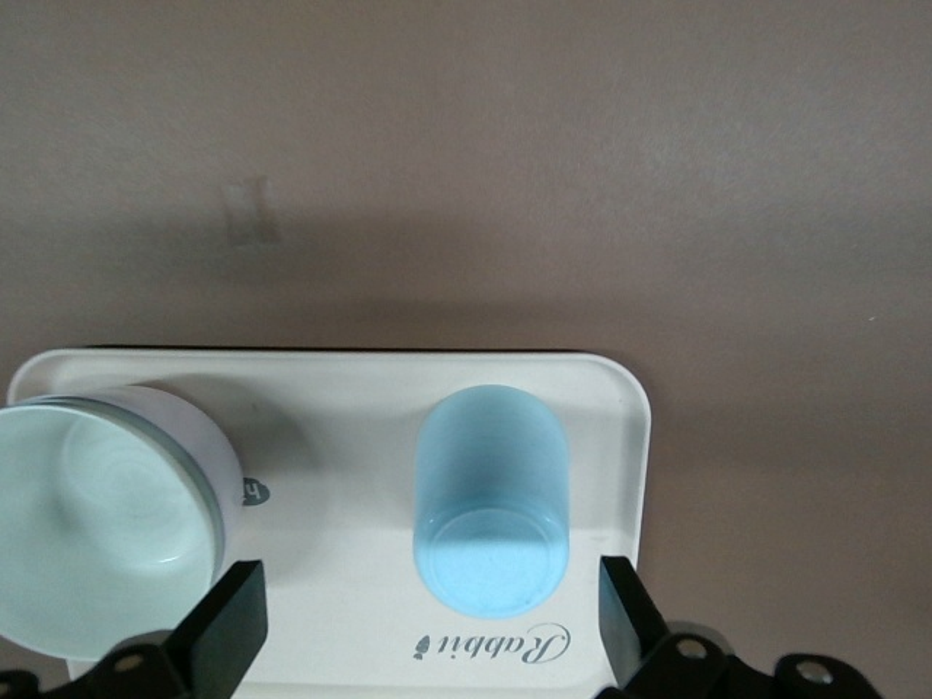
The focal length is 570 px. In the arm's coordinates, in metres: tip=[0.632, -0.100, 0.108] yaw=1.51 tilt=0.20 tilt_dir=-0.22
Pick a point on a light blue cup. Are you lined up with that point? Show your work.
Light blue cup: pixel (492, 452)
Where the gripper would land: (442, 515)
Error right in the image ≈ 0.017 m
Error up in the image ≈ 0.009 m
Image right, in the arm's axes = (cos(yaw), sin(yaw)) = (cos(1.51), sin(1.51)) = (0.061, 0.998)
Image up, in the arm's axes = (-sin(yaw), cos(yaw)) = (-0.998, 0.061)
Move = error right * image right + error up * image up = 0.017 * (0.061, 0.998) + 0.009 * (-0.998, 0.061) = (-0.008, 0.018) m
Goal = tip + move = (0.632, -0.100) + (-0.008, 0.018) = (0.624, -0.082) m
Length of the move = sqrt((-0.008)^2 + 0.018^2) = 0.01970 m
Lined up (within 0.02 m)? 0.01970 < 0.02, so yes
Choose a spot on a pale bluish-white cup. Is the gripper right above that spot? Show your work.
Pale bluish-white cup: pixel (121, 479)
Where the gripper would land: (442, 515)
Error right in the image ≈ -0.163 m
Error up in the image ≈ -0.026 m, after correcting for the viewing angle (in raw pixels, the point is above the landing spot)
Image right, in the arm's axes = (cos(yaw), sin(yaw)) = (cos(1.51), sin(1.51)) = (0.061, 0.998)
Image up, in the arm's axes = (-sin(yaw), cos(yaw)) = (-0.998, 0.061)
Move = error right * image right + error up * image up = -0.163 * (0.061, 0.998) + (-0.026) * (-0.998, 0.061) = (0.016, -0.164) m
Goal = tip + move = (0.632, -0.100) + (0.016, -0.164) = (0.648, -0.264) m
Length of the move = sqrt(0.016^2 + (-0.164)^2) = 0.165 m
Lined up (within 0.02 m)? 0.165 >= 0.02, so no
